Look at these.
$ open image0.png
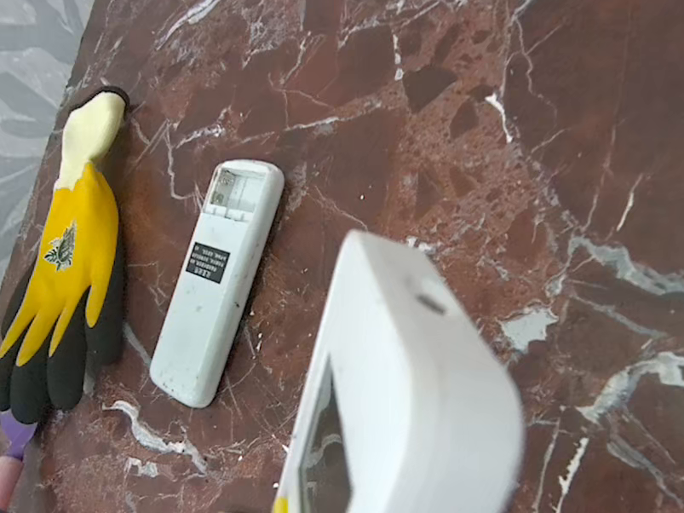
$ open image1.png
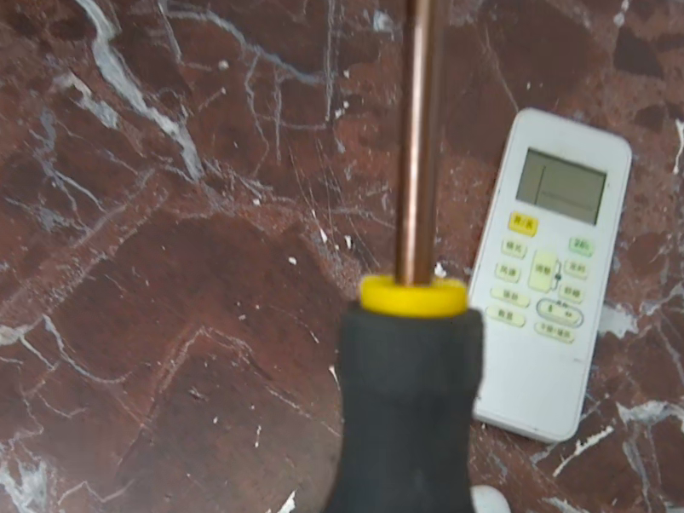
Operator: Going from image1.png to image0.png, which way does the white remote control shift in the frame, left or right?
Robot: left
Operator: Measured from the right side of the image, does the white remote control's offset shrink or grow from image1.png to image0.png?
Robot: grow
